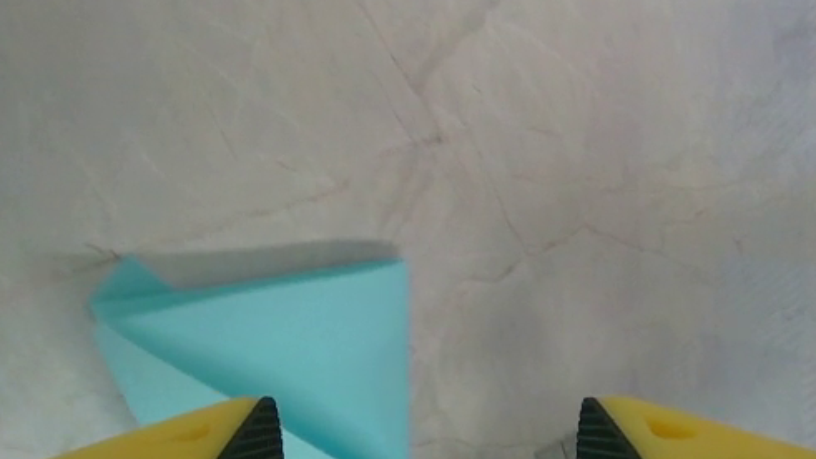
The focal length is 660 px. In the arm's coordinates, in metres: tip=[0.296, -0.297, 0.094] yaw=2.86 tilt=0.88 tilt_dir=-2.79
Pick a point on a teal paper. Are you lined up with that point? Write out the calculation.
Teal paper: at (311, 340)
Spot straight below the gripper: (193, 343)
Error right in the image ≈ 0.032 m
Error up in the image ≈ -0.004 m
Image right, in the arm's axes = (cos(yaw), sin(yaw)) = (cos(2.86), sin(2.86)) = (-0.961, 0.278)
Image up, in the arm's axes = (-sin(yaw), cos(yaw)) = (-0.278, -0.961)
Move = error right × image right + error up × image up = 0.032 × (-0.961, 0.278) + (-0.004) × (-0.278, -0.961) = (-0.030, 0.013) m
Goal = tip + move = (0.296, -0.297) + (-0.030, 0.013) = (0.266, -0.284) m
Length of the move = √((-0.030)² + 0.013²) = 0.033 m
Lined up (within 0.02 m)? 0.033 ≥ 0.02, so no
